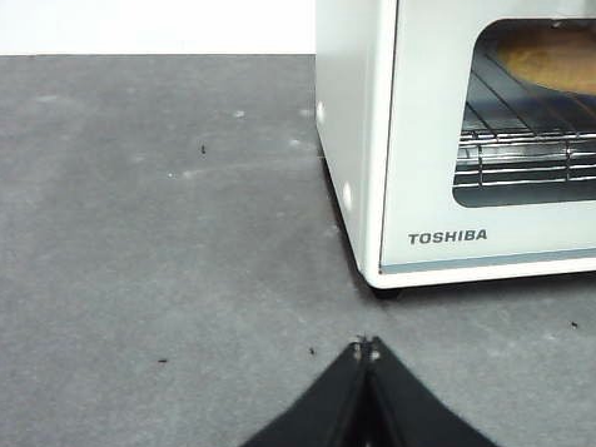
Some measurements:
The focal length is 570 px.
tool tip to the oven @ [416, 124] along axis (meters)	0.139
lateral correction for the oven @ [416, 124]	right
